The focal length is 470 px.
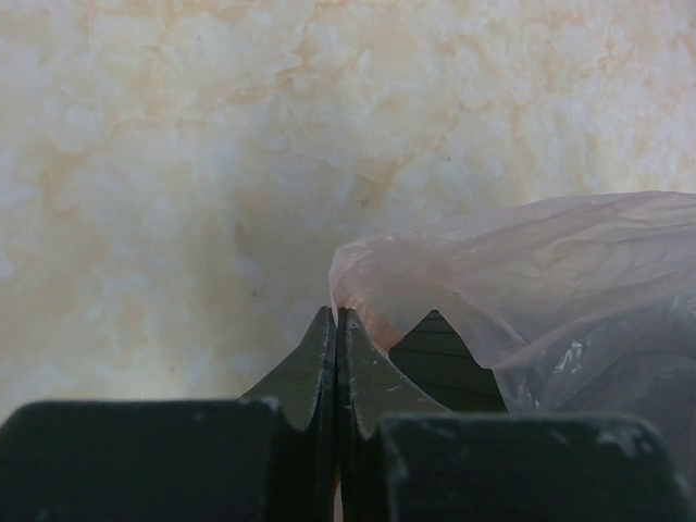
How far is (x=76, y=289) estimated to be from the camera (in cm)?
24.2

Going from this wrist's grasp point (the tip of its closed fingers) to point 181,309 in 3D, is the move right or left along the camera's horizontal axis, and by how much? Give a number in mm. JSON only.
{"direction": "left", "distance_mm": 93}

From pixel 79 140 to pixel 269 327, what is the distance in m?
0.15

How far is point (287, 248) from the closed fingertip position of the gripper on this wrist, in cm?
15.9

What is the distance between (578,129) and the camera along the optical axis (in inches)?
17.74

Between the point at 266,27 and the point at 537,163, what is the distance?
0.26 metres

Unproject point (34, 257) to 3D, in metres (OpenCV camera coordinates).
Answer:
(-0.160, -0.002, 0.233)

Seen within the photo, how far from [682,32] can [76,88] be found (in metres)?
0.65

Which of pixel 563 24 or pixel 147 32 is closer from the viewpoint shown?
pixel 147 32

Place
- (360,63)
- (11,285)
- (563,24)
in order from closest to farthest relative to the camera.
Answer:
(11,285) → (360,63) → (563,24)

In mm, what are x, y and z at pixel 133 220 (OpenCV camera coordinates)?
(-119, -23, 257)

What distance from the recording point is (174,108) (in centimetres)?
27.1

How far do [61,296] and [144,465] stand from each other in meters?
0.25

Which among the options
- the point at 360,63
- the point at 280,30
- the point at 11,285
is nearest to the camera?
the point at 11,285

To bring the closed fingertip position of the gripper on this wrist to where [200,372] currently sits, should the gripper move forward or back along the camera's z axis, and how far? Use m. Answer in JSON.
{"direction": "forward", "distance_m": 0.122}

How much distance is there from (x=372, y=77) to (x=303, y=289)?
16.2cm

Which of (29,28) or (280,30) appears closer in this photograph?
(29,28)

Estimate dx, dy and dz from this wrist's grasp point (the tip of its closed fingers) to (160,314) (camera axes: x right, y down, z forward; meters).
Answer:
(-0.103, 0.011, 0.112)

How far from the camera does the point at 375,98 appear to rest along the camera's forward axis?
1.115 ft

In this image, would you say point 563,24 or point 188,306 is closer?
point 188,306

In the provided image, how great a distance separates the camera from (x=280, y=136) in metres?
0.30

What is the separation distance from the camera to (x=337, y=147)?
32.2 centimetres

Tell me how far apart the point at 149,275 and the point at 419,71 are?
24.7 cm

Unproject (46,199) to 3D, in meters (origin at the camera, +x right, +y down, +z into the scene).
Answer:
(-0.156, -0.032, 0.237)

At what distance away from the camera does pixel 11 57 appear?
23.3 centimetres

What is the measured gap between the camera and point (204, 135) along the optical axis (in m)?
0.28

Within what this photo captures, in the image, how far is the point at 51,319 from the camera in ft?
0.77
